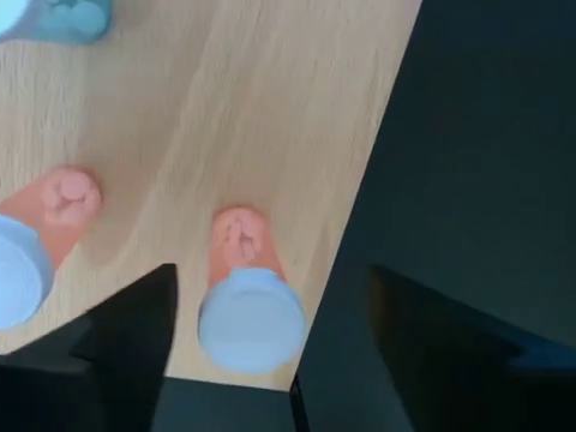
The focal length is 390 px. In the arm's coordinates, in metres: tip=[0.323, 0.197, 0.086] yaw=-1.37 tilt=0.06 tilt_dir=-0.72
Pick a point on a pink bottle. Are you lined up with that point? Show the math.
Pink bottle: pixel (251, 313)
Where the gripper would land: (270, 287)
Offset right in the image ≈ -0.006 m
Offset up in the image ≈ 0.003 m
Image right, in the arm's axes = (cos(yaw), sin(yaw)) = (cos(-1.37), sin(-1.37)) = (0.199, -0.980)
Image up, in the arm's axes = (-sin(yaw), cos(yaw)) = (0.980, 0.199)
Move = offset right × image right + offset up × image up = -0.006 × (0.199, -0.980) + 0.003 × (0.980, 0.199) = (0.002, 0.006) m
Target = tip + move = (0.323, 0.197) + (0.002, 0.006) = (0.325, 0.203) m
Length of the move = √(0.002² + 0.006²) = 0.006 m
Lined up (within 0.02 m)? 0.006 < 0.02, so yes
